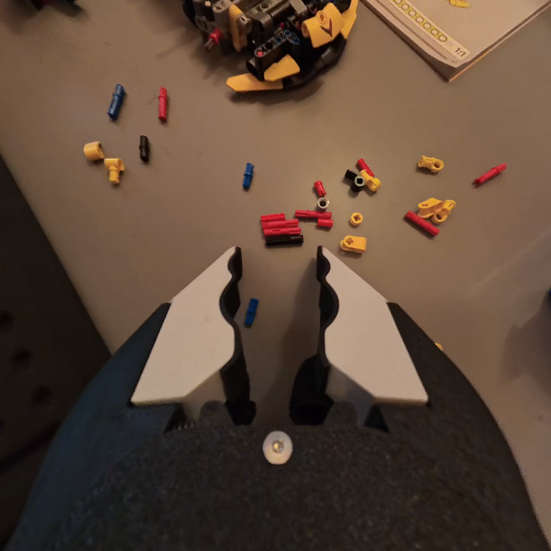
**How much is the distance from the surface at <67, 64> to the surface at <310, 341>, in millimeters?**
258 millimeters

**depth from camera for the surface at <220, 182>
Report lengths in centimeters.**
16.8 centimeters

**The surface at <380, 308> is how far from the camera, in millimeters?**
89 millimeters

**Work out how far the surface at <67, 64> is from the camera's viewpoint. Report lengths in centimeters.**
18.3 centimeters

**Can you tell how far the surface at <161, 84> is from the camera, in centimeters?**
18.1 centimeters

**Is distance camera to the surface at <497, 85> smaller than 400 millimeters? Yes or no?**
yes

